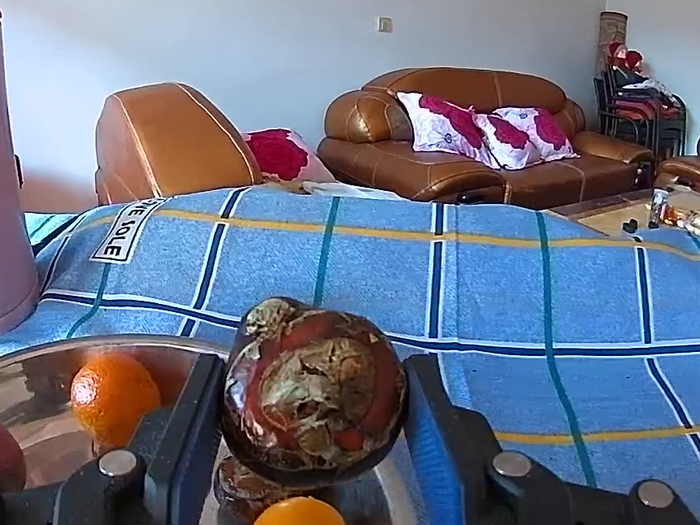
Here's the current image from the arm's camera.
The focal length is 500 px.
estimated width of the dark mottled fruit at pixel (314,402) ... 1.5 inches
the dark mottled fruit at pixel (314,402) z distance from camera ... 3.8 inches
